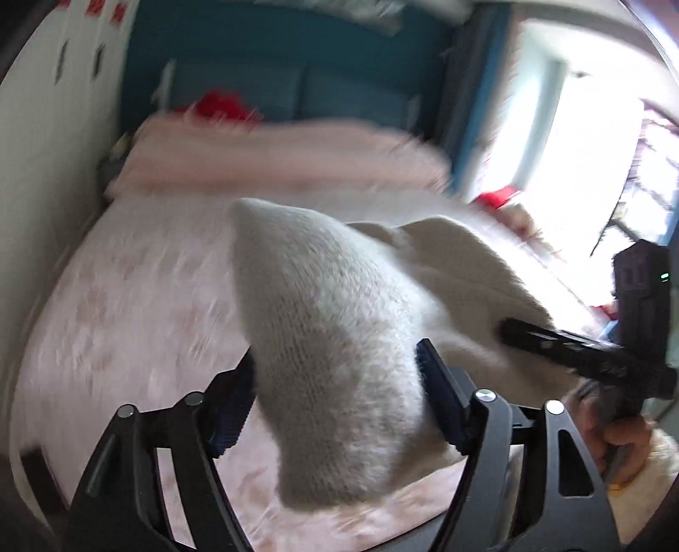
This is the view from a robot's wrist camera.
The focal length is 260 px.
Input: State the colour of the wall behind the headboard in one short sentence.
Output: The wall is dark teal.
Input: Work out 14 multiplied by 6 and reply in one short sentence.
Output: 14 multiplied by 6 is 84.
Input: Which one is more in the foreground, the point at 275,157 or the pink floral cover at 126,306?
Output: the pink floral cover
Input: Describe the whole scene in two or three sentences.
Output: A black gripper holds up a soft, light-coloured knitted item in a bedroom, with a large bed covered in pale pink bedding behind it. At the right, a hand grips another black device that also seems to be holding the fabric. Bright light comes in through a window on the right, and the wall behind the bed is dark teal.
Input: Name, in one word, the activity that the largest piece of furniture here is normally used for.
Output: Sleeping
